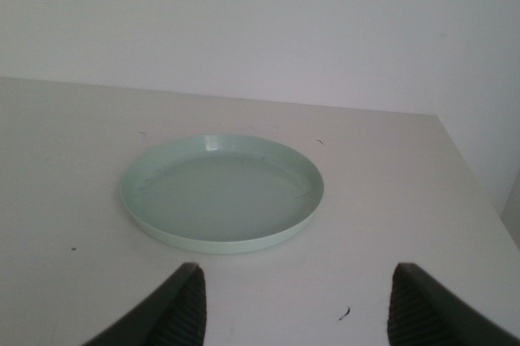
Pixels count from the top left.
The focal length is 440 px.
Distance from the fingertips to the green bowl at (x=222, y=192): 305mm.
